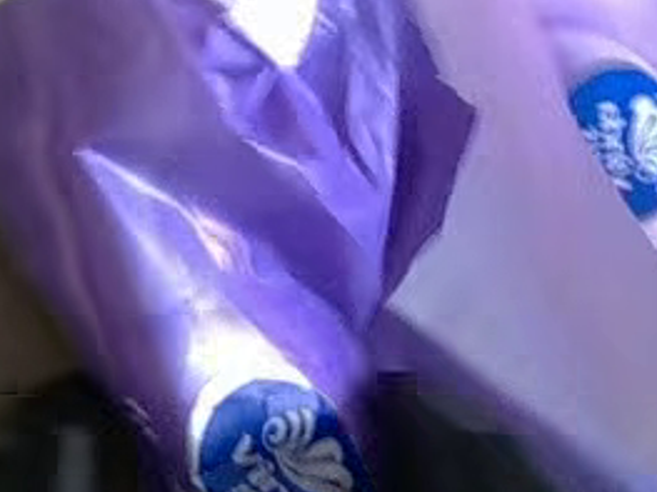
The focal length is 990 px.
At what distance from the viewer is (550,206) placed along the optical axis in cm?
12.0

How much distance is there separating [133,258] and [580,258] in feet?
0.188

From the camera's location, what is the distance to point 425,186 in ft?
0.366

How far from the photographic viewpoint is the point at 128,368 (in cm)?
8.9

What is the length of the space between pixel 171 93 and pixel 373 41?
2.8 cm

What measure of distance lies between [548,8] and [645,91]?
17mm

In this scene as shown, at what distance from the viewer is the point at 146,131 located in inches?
3.51

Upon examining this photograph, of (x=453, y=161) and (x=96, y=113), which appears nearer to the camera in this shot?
(x=96, y=113)

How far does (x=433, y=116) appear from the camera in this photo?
0.113 meters

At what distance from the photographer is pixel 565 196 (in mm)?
121

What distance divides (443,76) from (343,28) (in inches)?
0.57

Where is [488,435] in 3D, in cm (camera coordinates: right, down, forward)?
(1.5, 1.8, 9.6)

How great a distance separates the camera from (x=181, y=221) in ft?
0.301

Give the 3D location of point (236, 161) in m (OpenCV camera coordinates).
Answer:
(-0.009, -0.008, 0.093)

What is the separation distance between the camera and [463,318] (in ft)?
0.362

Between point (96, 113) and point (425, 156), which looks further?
point (425, 156)

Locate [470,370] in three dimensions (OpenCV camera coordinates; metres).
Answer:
(0.015, 0.014, 0.110)

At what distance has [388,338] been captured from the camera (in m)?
0.107

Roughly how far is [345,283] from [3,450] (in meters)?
0.039

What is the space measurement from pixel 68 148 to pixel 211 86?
14 millimetres
